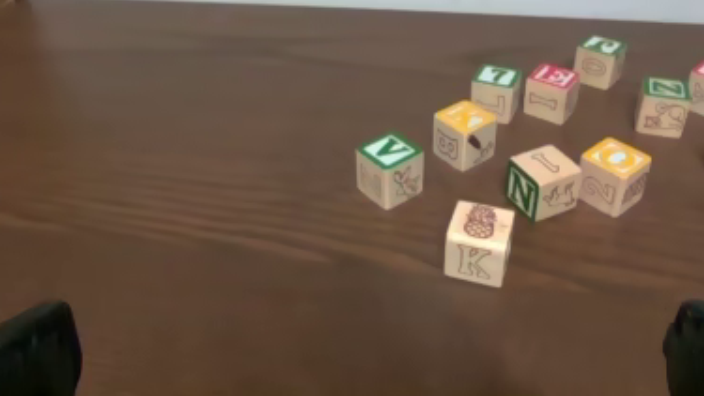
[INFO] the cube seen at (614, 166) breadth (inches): 1.6
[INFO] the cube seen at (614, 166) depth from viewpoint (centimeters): 34.6
